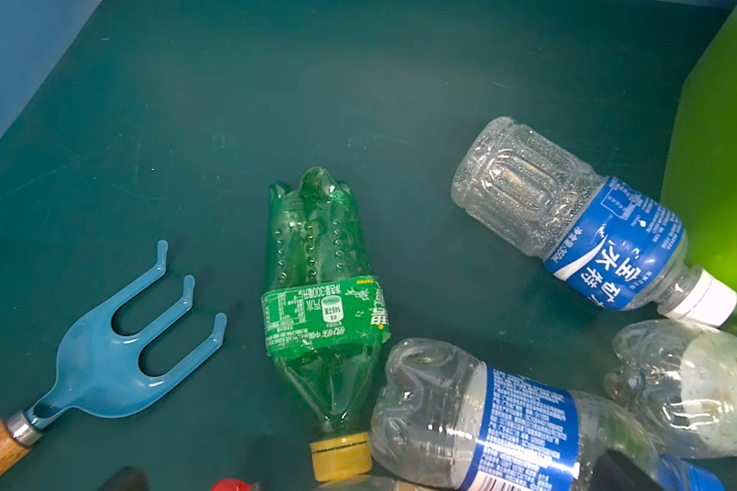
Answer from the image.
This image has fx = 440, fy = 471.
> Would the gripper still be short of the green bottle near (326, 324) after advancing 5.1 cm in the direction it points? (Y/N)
Y
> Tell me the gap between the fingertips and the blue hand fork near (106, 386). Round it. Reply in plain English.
From the fingertips, the distance to the blue hand fork near (106, 386) comes to 21 cm.
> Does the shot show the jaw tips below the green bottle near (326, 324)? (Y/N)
Y.
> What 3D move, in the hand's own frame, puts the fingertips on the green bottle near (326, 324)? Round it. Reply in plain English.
Measured from the fingertips in the end effector's frame, the green bottle near (326, 324) lies 2 cm left, 6 cm down and 12 cm forward.
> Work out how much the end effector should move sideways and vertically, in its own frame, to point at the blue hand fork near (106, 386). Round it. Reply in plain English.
To line the gripper up with the blue hand fork near (106, 386) in its own frame, it should move 14 cm left and 10 cm down.
